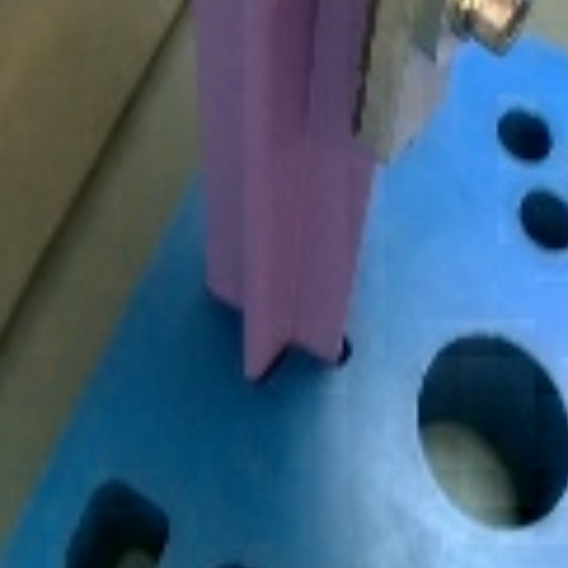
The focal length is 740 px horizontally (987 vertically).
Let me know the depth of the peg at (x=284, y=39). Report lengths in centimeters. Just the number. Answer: 12.8
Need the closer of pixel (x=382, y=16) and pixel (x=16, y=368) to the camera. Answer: pixel (x=382, y=16)
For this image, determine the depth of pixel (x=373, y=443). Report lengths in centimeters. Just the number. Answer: 21.2
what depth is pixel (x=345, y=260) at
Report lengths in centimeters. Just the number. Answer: 17.5
